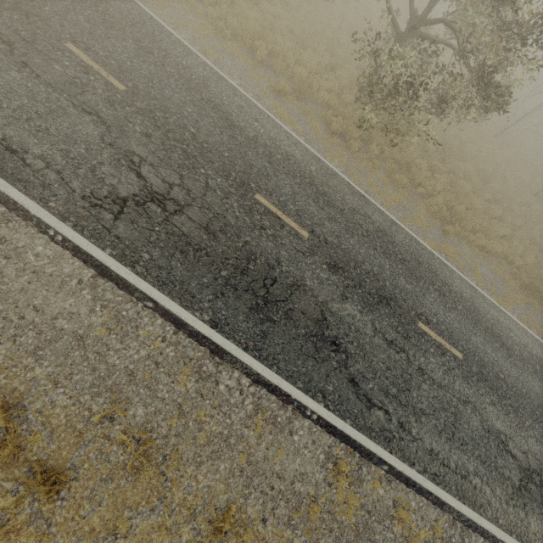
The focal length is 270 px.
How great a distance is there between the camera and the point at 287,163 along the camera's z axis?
8.35 metres

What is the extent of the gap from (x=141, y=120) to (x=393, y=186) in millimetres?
9366

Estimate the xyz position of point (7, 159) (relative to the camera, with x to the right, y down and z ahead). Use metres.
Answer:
(-4.82, -2.05, 4.95)

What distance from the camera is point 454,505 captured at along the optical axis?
6.00 m

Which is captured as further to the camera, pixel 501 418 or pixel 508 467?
pixel 501 418

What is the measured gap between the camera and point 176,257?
218 inches

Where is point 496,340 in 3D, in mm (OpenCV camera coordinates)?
(7662, 2352, 9234)

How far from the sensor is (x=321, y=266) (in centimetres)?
709

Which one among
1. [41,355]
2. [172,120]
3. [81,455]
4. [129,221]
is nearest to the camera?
[81,455]

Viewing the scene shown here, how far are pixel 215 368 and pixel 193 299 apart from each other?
1402mm

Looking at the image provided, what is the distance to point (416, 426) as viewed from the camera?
6.36 metres

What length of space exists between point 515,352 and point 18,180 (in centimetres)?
1452

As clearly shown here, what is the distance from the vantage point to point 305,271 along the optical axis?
6.81 metres

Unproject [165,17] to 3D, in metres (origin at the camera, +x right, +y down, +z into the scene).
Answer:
(-3.59, -8.64, 9.23)

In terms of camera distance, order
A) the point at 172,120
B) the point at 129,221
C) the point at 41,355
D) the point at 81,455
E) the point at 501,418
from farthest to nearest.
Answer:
the point at 501,418 > the point at 172,120 > the point at 129,221 > the point at 41,355 > the point at 81,455

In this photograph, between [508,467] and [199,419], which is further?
[508,467]

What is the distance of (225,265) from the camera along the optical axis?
5.93 m

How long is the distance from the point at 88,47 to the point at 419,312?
11.3 metres

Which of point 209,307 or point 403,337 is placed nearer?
point 209,307

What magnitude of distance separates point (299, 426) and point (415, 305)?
508 centimetres

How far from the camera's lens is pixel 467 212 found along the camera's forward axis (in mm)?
11695

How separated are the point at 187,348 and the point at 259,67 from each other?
10808mm

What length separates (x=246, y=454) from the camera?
15.6ft
